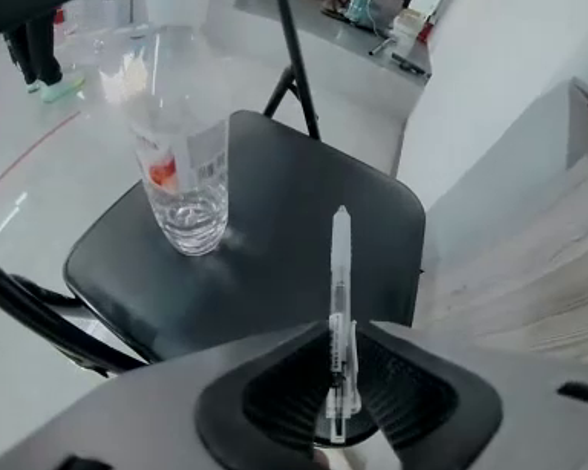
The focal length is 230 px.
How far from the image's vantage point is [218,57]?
53.14 inches

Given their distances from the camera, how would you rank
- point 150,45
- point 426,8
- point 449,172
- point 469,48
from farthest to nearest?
point 426,8 → point 469,48 → point 449,172 → point 150,45

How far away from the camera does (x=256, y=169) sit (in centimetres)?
32.1

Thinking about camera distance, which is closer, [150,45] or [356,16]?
[150,45]

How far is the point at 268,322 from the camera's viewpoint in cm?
21.8

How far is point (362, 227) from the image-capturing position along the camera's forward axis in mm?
300

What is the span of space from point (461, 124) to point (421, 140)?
32.5 centimetres

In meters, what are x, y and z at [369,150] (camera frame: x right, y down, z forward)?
(0.372, -0.425, 1.060)

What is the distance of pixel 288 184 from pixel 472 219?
17.09 inches

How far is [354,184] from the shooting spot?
342mm

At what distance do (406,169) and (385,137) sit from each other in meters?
0.440

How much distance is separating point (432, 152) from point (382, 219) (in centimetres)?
48.0

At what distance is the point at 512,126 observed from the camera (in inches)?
10.35

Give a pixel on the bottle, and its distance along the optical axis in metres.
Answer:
[179,155], 0.130 metres

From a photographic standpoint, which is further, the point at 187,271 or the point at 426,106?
the point at 426,106

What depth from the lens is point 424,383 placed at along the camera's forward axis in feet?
0.192

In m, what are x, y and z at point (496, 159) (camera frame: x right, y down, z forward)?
(0.381, -0.139, 0.317)

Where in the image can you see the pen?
[340, 314]

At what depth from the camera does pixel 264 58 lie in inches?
53.45
